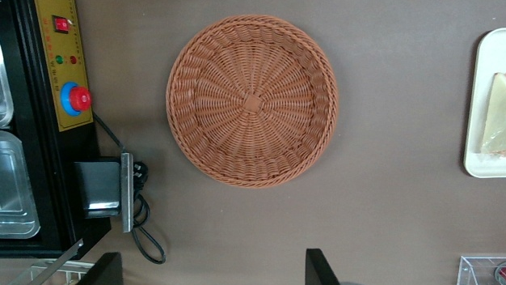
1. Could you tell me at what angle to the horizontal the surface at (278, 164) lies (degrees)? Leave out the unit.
46
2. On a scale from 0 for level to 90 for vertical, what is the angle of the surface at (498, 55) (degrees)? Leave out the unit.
1
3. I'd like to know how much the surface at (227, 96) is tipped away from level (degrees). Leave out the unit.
2
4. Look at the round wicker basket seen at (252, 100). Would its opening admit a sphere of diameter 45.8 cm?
No
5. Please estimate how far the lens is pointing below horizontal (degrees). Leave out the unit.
75
